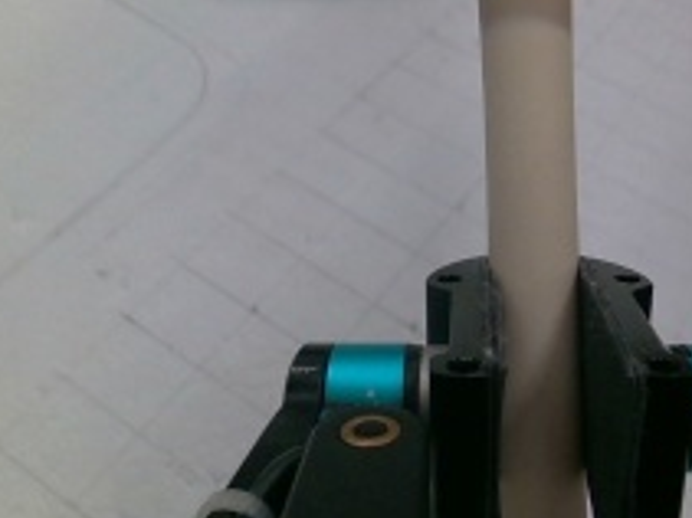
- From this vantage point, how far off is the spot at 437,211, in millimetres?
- 202 millimetres
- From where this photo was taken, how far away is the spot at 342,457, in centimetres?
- 6.7 centimetres
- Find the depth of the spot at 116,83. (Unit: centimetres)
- 22.9 centimetres
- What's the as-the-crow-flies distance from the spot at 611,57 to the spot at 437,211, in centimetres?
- 9.4 centimetres
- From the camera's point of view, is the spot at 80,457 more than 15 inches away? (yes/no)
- no
